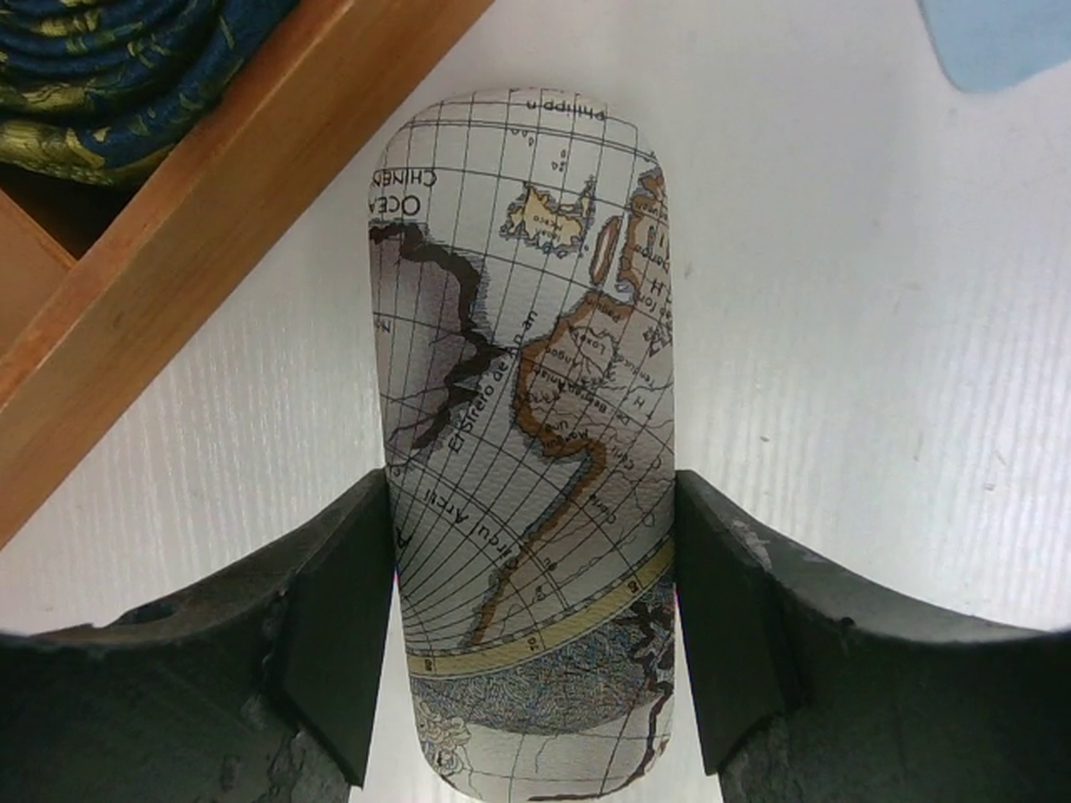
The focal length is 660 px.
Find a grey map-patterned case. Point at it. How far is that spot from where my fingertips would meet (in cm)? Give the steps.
Where the fingertips would meet: at (535, 484), depth ≈ 14.9 cm
Grey map-patterned case: at (519, 226), depth ≈ 11.6 cm
Forward = object depth - fingertip depth = 11.6 - 14.9 = -3.3 cm
Right of the fingertips ≈ -0.2 cm
Down from the fingertips ≈ -5.0 cm
Straight-line distance = √(forward² + right² + down²) = √((-3.3)² + (-0.2)² + (-5.0)²) = 6.0 cm
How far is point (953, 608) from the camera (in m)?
0.166
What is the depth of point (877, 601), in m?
0.072
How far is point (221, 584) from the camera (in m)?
0.081
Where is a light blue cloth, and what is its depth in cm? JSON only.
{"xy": [991, 42], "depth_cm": 13.9}
